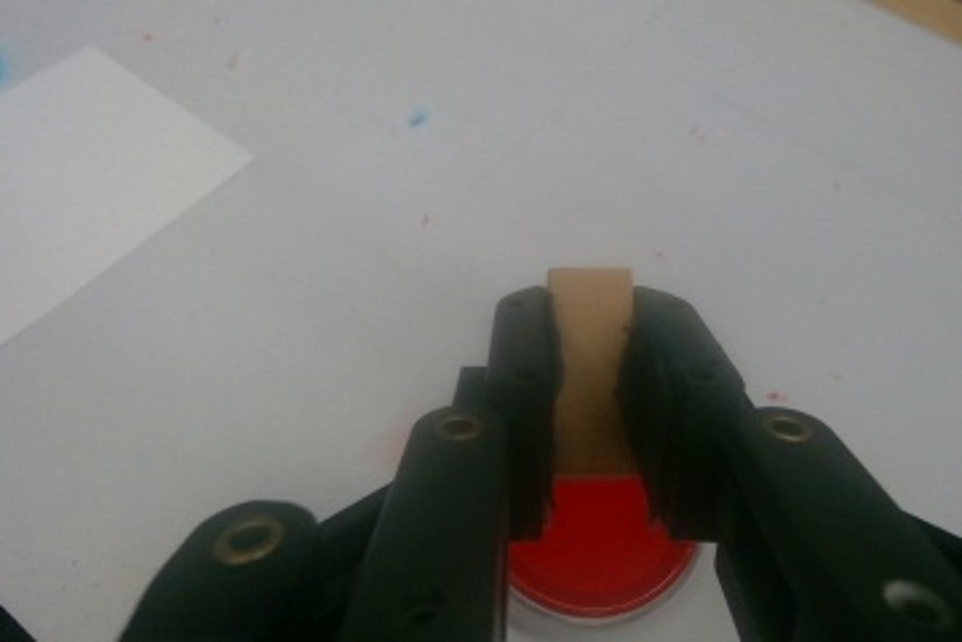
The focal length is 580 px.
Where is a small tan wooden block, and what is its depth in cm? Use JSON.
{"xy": [591, 292], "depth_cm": 10.8}
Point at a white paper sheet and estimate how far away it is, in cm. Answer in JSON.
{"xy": [100, 159], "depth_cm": 24.3}
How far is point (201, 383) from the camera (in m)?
0.203
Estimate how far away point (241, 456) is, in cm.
19.3
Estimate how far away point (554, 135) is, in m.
0.282
